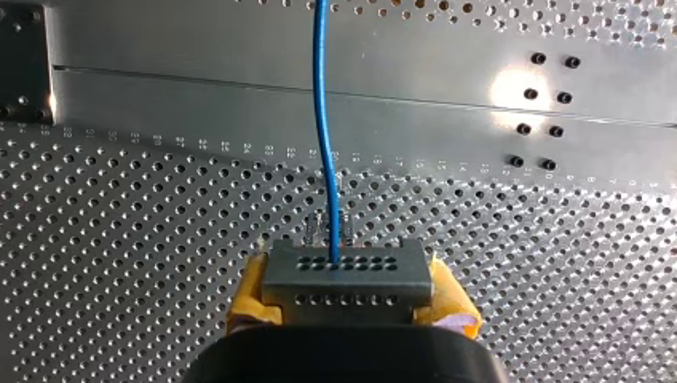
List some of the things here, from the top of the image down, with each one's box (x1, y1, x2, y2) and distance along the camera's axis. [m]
black metal plate: [0, 2, 53, 124], 0.409 m
black screw: [21, 11, 42, 24], 0.396 m
black screw: [0, 105, 16, 118], 0.419 m
black screw: [34, 109, 51, 121], 0.421 m

